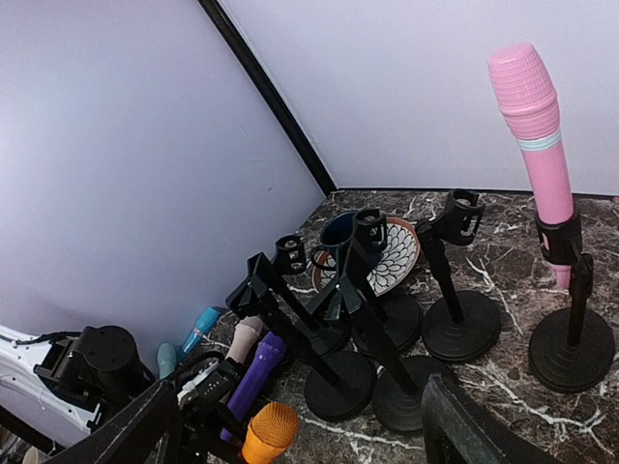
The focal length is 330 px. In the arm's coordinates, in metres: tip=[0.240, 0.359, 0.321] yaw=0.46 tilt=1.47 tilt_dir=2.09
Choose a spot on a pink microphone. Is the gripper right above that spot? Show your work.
Pink microphone: pixel (525, 92)
Going straight down, the gripper lands: below the image
Error right in the image: about 0.161 m
Error up in the image: about 0.134 m
Image right, in the arm's axes = (cos(yaw), sin(yaw)) = (cos(0.46), sin(0.46)) = (0.896, 0.444)
Image up, in the arm's axes = (-sin(yaw), cos(yaw)) = (-0.444, 0.896)
Move = error right * image right + error up * image up = 0.161 * (0.896, 0.444) + 0.134 * (-0.444, 0.896) = (0.085, 0.192) m
Target = tip + move = (0.240, 0.359) + (0.085, 0.192) = (0.325, 0.551) m
Distance to move = sqrt(0.085^2 + 0.192^2) = 0.210 m
Lined up (within 0.02 m)? 0.210 >= 0.02, so no
